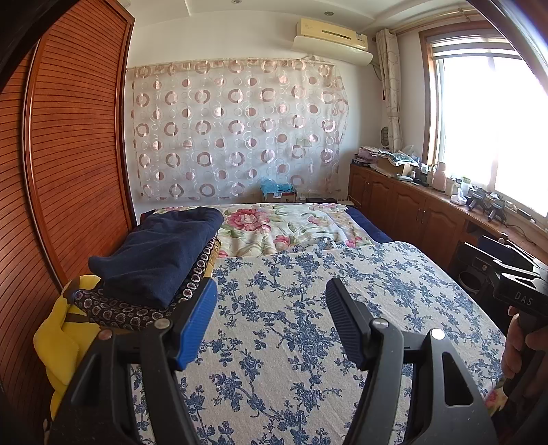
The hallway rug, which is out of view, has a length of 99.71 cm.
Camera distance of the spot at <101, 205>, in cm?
About 75 centimeters.
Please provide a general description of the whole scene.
The photo shows a bright bedroom with a large bed covered in patterned fabrics. A tall brown slatted wardrobe stands on the left, while a long wooden cabinet with various items on top runs beneath a window on the right. Black gripper parts are visible in the foreground.
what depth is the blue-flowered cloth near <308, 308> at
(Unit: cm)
About 31 centimeters.
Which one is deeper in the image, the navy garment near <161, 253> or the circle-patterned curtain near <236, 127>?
The circle-patterned curtain.
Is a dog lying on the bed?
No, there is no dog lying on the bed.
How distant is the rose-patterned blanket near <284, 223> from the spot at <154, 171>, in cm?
About 149 centimeters.
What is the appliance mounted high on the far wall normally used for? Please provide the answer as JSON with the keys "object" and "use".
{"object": "air conditioner", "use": "cooling the air in a room"}
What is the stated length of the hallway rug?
The stated length of the hallway rug is 99.71 cm.
